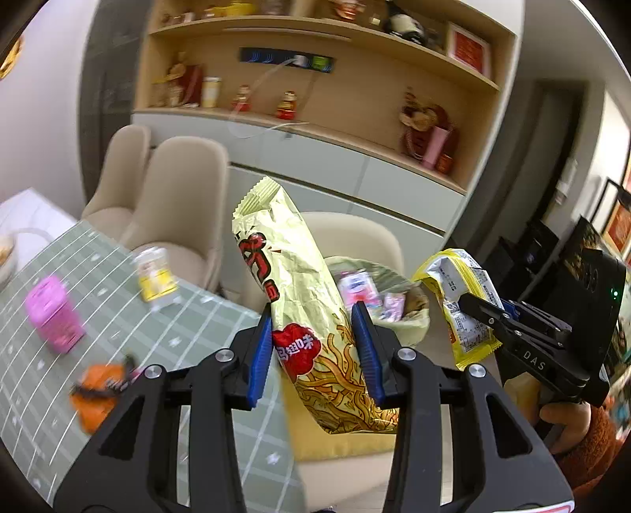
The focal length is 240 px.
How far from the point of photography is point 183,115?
0.860m

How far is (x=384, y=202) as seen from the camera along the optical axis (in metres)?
0.904

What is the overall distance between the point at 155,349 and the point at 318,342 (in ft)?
1.008

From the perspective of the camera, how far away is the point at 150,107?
0.947 meters

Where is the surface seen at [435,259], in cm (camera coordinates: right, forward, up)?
(11.1, 20.3, -0.8)

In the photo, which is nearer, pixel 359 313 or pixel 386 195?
pixel 359 313

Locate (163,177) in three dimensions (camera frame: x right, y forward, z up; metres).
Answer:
(-0.591, 0.793, 0.292)

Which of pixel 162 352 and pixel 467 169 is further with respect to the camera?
pixel 467 169

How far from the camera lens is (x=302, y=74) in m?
0.927

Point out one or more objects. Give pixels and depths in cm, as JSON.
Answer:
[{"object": "worktop", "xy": [118, 316], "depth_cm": 29.1}, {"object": "upright gold bag", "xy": [300, 300], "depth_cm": 10.8}, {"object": "lined bin", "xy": [410, 328], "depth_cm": 35.2}]

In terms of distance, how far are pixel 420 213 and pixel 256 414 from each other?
883mm

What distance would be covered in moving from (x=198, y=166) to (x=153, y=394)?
35.22 inches

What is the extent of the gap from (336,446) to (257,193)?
0.559 meters

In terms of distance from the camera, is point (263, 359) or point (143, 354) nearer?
point (263, 359)

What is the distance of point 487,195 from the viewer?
202.0 centimetres

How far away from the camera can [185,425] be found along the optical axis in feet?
0.688

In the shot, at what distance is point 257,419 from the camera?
0.810 ft

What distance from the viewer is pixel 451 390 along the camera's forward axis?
0.062 meters
